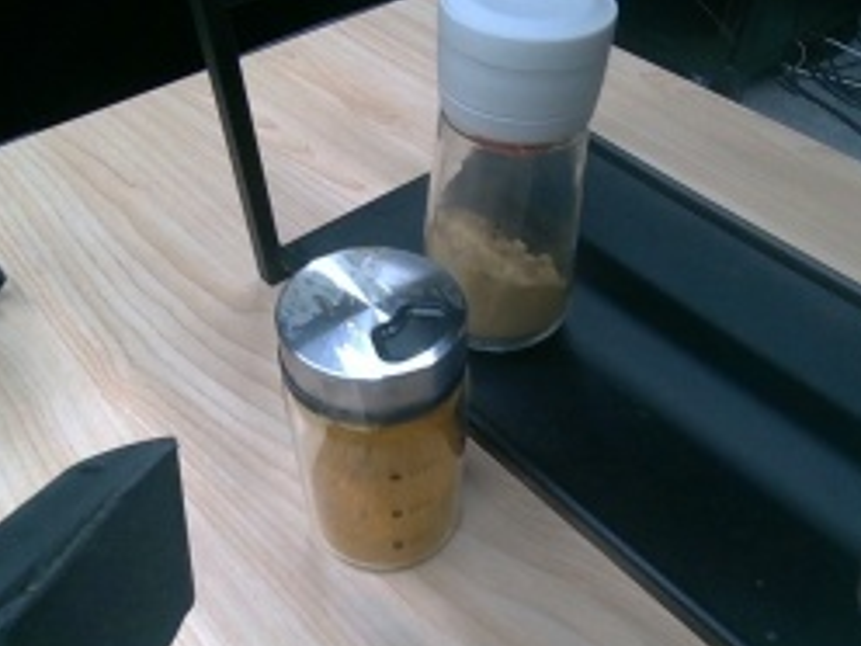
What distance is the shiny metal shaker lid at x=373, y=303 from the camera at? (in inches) Around 8.3 inches
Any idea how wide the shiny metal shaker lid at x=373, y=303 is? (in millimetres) Around 50 millimetres
